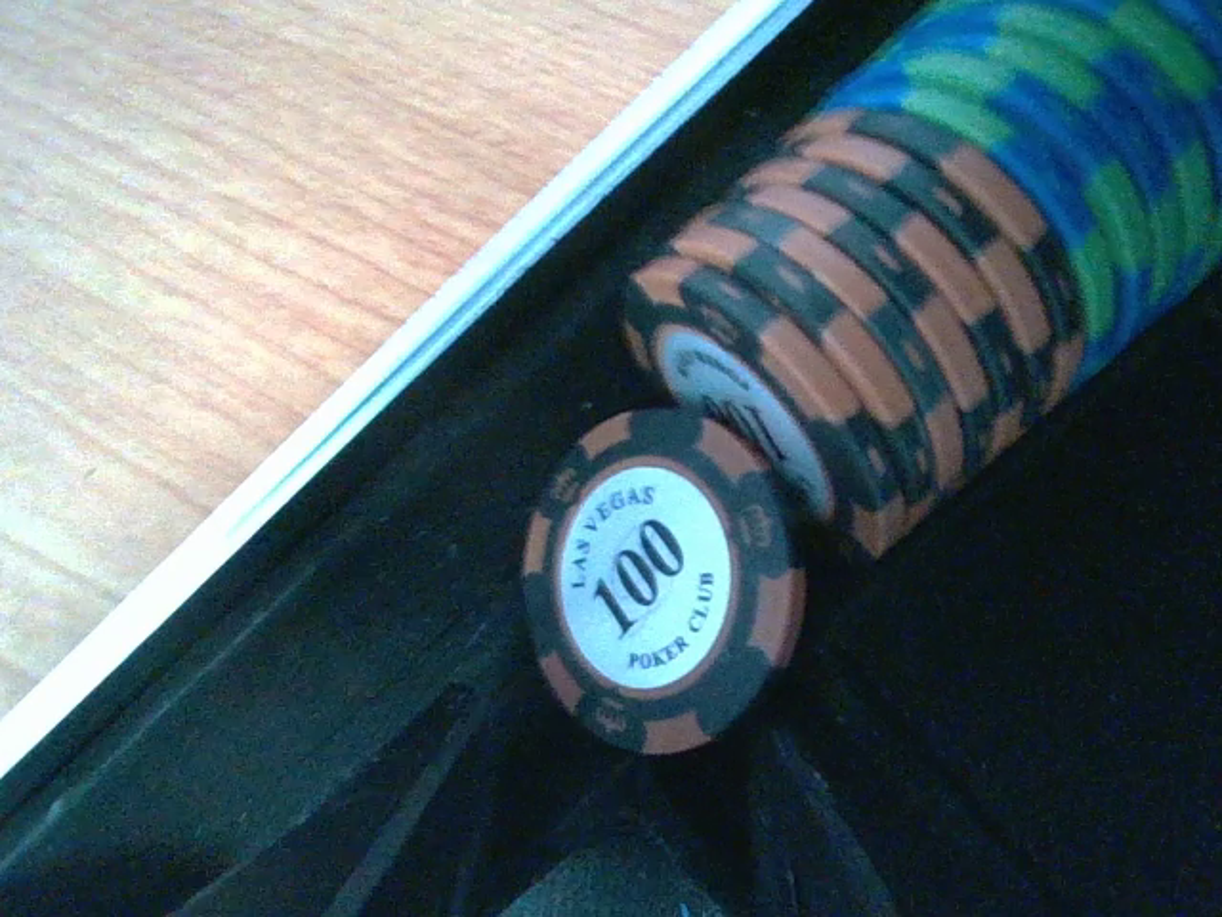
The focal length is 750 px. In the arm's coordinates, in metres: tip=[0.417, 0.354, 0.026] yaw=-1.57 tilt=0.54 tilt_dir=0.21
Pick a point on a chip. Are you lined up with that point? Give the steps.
Chip: at (663, 583)
Where the gripper would land: (620, 722)
Offset right in the image ~ 0.006 m
Offset up in the image ~ 0.019 m
Image right, in the arm's axes = (cos(yaw), sin(yaw)) = (cos(-1.57), sin(-1.57)) = (0.001, -1.000)
Image up, in the arm's axes = (-sin(yaw), cos(yaw)) = (1.000, 0.001)
Move = offset right * image right + offset up * image up = 0.006 * (0.001, -1.000) + 0.019 * (1.000, 0.001) = (0.019, -0.006) m
New position = tip + move = (0.417, 0.354) + (0.019, -0.006) = (0.436, 0.348) m
Length of the move = sqrt(0.019**2 + (-0.006)**2) = 0.01992 m
Lined up (within 0.02 m)? 0.01992 < 0.02, so yes
